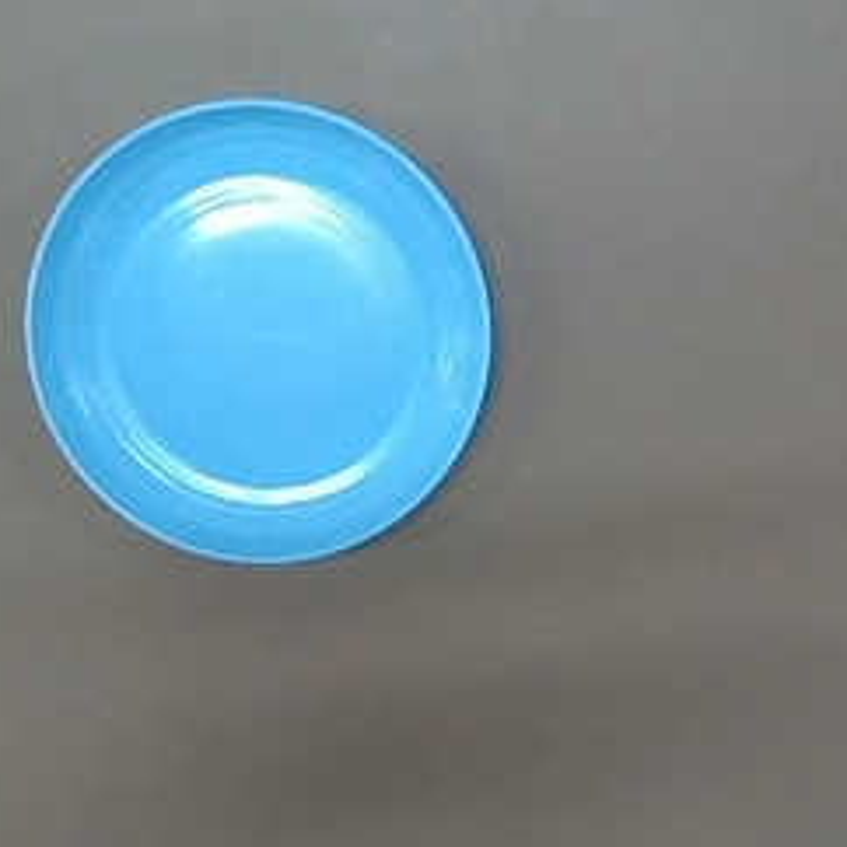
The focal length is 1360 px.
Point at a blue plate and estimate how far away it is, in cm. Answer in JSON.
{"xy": [257, 327], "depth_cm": 59.6}
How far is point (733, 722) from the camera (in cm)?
64.1
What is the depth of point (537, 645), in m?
0.631
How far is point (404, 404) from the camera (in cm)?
60.3
